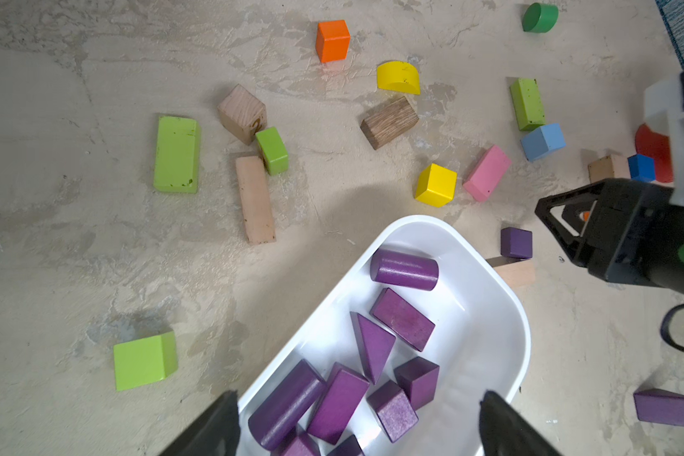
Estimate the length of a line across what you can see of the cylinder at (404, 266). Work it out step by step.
True span ≈ 2.8 cm
Edge pixels: (401, 285), (407, 254)
Span in the image = √((407 - 401)² + (285 - 254)²) = 32 px
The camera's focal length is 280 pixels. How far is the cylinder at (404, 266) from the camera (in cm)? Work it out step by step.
Distance = focal length × true span / span in the image = 280 × 2.8 / 32 = 24.5 cm
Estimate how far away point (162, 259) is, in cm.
23.5
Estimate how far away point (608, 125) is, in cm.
40.1
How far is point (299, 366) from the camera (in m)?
0.227
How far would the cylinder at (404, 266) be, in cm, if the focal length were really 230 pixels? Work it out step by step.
Distance = focal length × true span / span in the image = 230 × 2.8 / 32 = 20.1 cm
